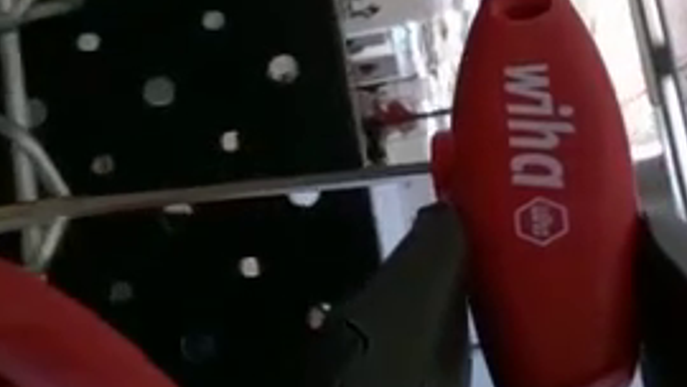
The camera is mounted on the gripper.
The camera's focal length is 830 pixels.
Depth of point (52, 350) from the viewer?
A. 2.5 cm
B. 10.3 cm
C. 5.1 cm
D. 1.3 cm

B. 10.3 cm

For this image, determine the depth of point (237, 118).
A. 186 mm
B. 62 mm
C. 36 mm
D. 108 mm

A. 186 mm

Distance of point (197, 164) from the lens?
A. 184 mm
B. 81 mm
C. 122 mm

A. 184 mm

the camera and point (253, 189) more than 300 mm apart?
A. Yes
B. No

B. No

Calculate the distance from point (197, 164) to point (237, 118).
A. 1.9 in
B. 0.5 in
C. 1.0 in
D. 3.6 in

B. 0.5 in

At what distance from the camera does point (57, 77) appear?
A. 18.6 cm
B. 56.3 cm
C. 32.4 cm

A. 18.6 cm

